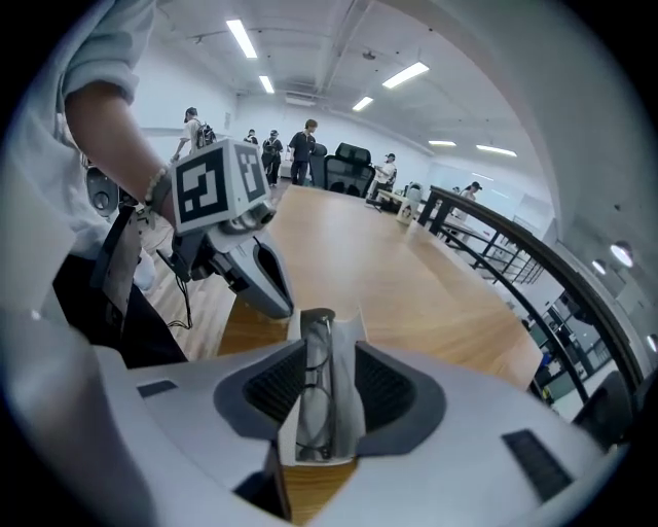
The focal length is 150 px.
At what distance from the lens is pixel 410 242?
0.566 m

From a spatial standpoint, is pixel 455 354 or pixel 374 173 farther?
pixel 374 173

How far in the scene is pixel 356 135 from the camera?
14.074 feet

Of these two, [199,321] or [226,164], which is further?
[199,321]

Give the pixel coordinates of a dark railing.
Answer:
[489, 242]

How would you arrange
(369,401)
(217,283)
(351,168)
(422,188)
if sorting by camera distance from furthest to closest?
1. (351,168)
2. (217,283)
3. (422,188)
4. (369,401)

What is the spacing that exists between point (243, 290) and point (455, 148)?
22.194ft

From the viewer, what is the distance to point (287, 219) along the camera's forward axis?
0.465 metres

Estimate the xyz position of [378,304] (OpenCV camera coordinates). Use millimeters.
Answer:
(83, 73, 262)

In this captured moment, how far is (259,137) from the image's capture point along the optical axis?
3.784 meters

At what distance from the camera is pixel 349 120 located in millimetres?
4039

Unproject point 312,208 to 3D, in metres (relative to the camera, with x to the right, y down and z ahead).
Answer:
(-0.083, -0.226, 0.608)

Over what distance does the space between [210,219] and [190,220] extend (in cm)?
2.1

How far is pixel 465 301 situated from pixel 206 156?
55.6cm

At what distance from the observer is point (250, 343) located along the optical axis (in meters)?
0.158

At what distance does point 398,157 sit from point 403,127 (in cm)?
112.5

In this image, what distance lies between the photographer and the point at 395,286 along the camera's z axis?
31.5cm

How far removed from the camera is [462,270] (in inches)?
19.47
